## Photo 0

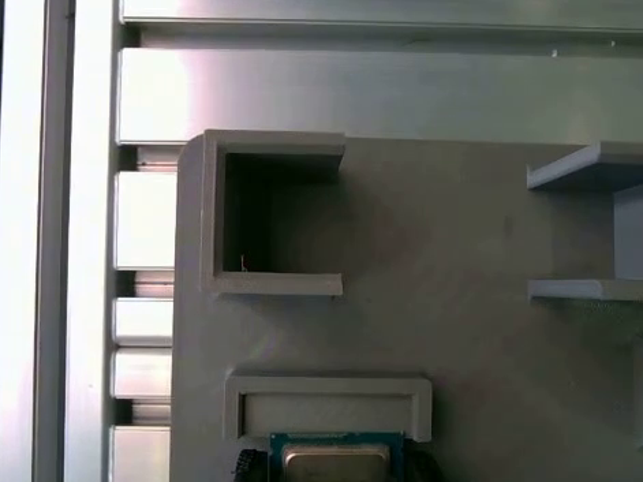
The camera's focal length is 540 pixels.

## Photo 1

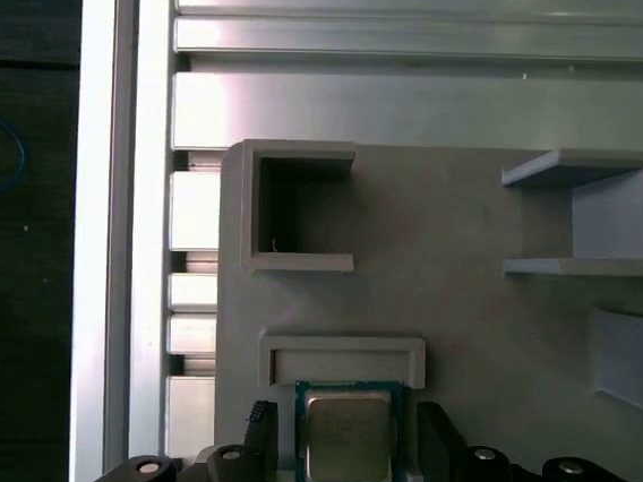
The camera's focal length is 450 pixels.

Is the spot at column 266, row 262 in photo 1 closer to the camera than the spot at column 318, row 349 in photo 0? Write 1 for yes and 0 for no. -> 1
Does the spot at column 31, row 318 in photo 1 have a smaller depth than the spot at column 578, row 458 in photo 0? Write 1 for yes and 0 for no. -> 0
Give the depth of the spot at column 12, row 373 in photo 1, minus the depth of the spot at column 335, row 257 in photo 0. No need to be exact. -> 845mm
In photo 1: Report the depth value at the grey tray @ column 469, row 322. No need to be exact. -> 169mm
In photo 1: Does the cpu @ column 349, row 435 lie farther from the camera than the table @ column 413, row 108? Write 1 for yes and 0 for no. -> 0
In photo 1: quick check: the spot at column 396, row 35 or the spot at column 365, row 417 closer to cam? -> the spot at column 365, row 417
